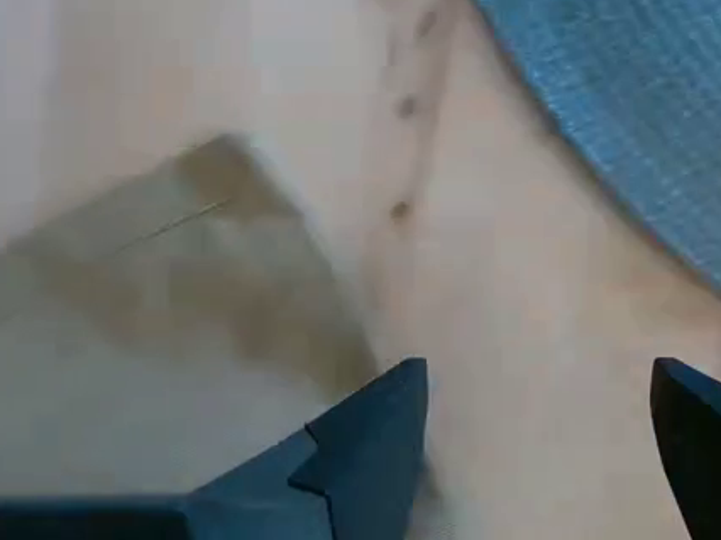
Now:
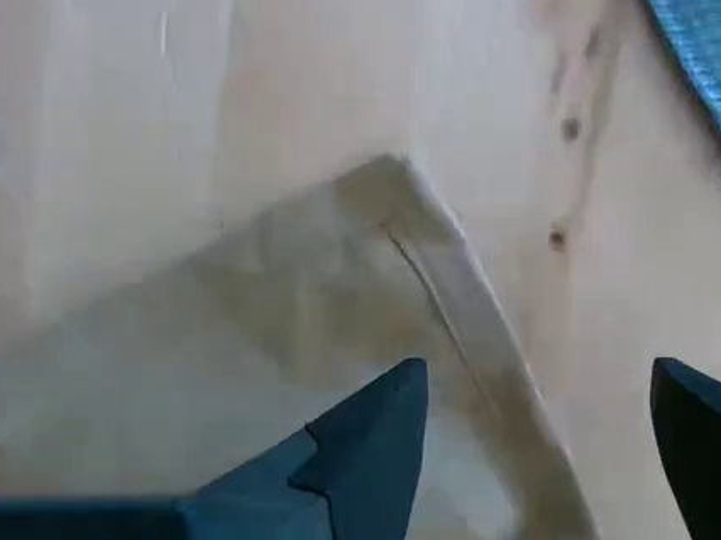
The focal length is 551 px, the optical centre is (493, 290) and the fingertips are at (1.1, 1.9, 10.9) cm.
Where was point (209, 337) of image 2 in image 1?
[50, 321]
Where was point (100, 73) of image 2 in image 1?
out of view
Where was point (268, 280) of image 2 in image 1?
[110, 262]
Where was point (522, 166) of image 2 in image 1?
[360, 143]
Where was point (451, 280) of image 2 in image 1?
[295, 256]
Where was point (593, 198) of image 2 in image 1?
[433, 173]
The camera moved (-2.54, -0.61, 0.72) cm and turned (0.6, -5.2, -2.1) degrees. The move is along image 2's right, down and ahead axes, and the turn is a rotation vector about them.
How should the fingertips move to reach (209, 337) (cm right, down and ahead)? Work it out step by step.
Match in image 1: (50, 321)
Lens distortion: small
Corrected for the turn = (50, 321) rotated by (-0.6, 5.2, 2.1) degrees = (126, 310)
Disparity in x = 126 − 209 = -83 px
Pixels from centre = 126 − 493 = -367 px
Depth = (focal length × move right − pixels from centre × move ahead) / disparity = (551 × (-2.54) − (-367) × 0.72) / (-83) = (-1399.54 − (-264.24)) / (-83) = -1135.3 / (-83) = 13.7 cm
Right of the camera = (x − centre x) × depth / focal length = (209 − 493) × 13.7 / 551 = -7.1 cm
Down from the camera = (y − centre y) × depth / focal length = (337 − 290) × 13.7 / 551 = 1.2 cm
From the fingertips = (right, down, depth) − fingertips = (-7.1, 1.2, 13.7) − (1.1, 1.9, 10.9) = (-8.2, -0.7, 2.8) cm
Between the fingers? no
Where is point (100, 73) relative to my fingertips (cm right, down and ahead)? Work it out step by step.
Match in image 1: out of view, so can't triangulate
Estimated depth ≈ 12.9 cm
Right of the camera = (x − centre x) × depth / focal length = (100 − 493) × 12.9 / 551 = -9.2 cm
Down from the camera = (y − centre y) × depth / focal length = (73 − 290) × 12.9 / 551 = -5.1 cm
From the fingertips = (right, down, depth) − fingertips = (-9.2, -5.1, 12.9) − (1.1, 1.9, 10.9) = (-10.3, -7.0, 2.0) cm
Between the fingers? no
